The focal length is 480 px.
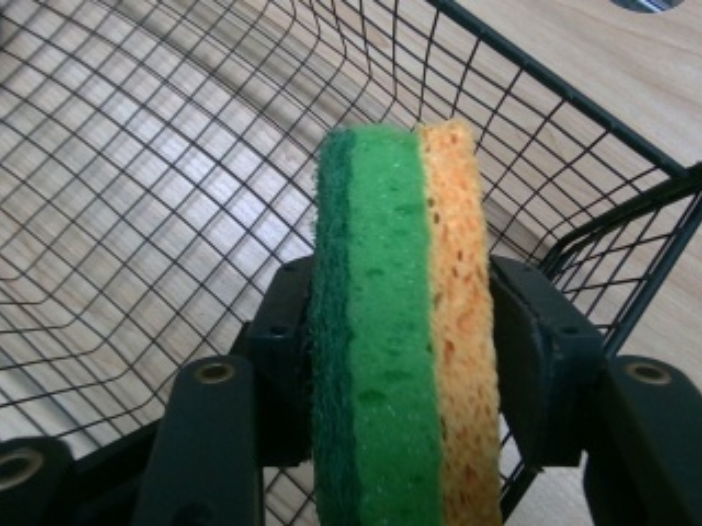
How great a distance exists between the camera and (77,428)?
159 mm

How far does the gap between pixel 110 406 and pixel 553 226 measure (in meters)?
0.173

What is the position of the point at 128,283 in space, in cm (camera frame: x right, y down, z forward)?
(-8.0, 0.8, 17.4)

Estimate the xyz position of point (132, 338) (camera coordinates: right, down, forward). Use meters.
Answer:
(-0.077, 0.027, 0.170)

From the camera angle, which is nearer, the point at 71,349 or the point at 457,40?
the point at 71,349

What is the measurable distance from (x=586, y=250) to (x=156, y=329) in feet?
0.525

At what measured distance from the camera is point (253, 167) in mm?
183

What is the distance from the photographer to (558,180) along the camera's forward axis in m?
0.182

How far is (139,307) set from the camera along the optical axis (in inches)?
6.78

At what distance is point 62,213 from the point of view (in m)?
0.180

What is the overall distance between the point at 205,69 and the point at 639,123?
17.6cm

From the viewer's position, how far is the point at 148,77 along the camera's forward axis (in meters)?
0.191

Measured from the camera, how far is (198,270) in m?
0.175

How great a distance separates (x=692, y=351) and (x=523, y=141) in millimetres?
100

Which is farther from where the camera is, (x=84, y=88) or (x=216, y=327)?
(x=84, y=88)

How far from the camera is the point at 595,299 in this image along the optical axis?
0.536 feet
